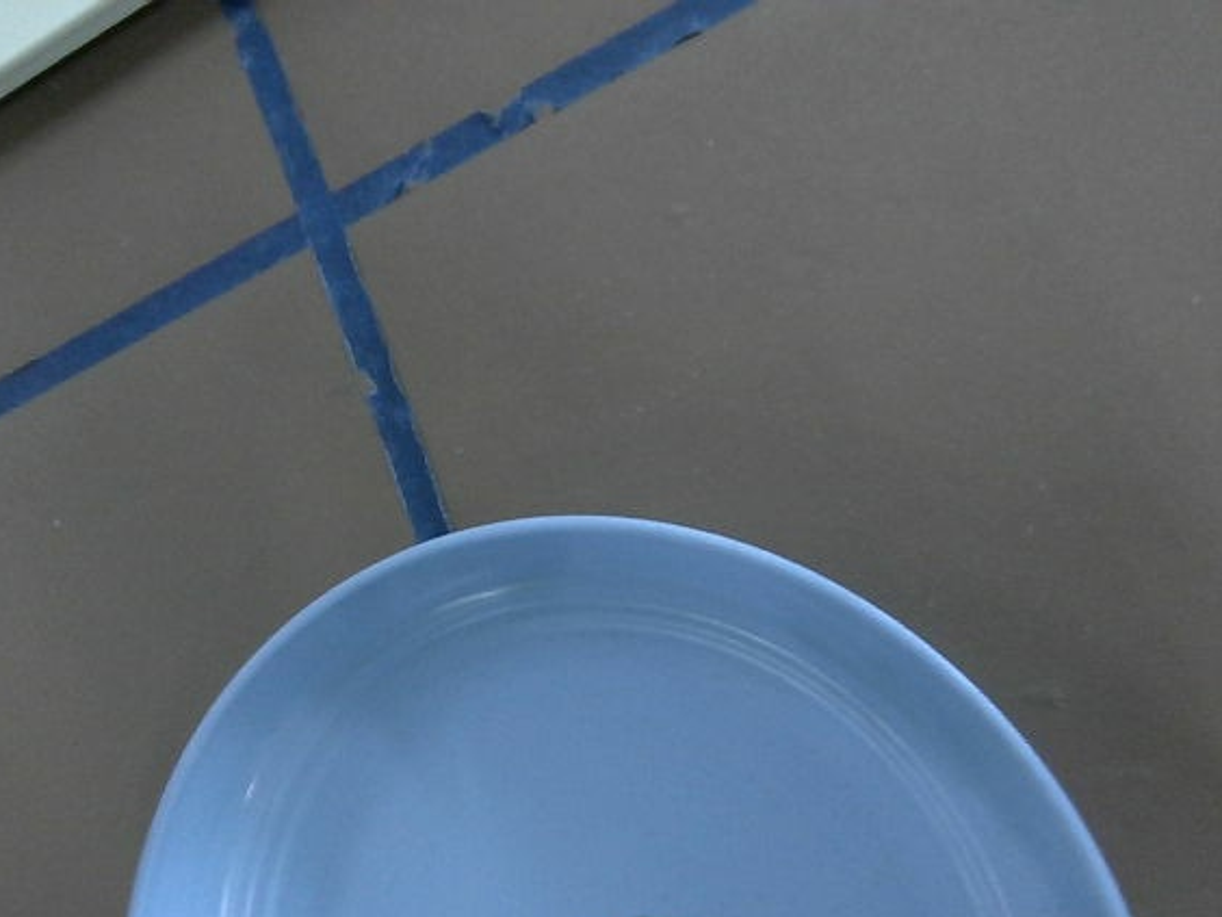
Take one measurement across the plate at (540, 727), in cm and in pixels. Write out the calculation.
True size ≈ 17.4 cm
Opposite edges: (172, 779), (1051, 779)
Size in the image = 1051 - 172 = 879 px
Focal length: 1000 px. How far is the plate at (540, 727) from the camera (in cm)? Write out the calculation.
Distance = focal length × true size / size in the image = 1000 × 17.4 / 879 = 19.8 cm
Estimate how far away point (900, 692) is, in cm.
18.7
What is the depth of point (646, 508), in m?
0.219
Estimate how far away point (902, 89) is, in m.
0.211
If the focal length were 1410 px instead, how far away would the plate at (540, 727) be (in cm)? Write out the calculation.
Distance = focal length × true size / size in the image = 1410 × 17.4 / 879 = 27.9 cm
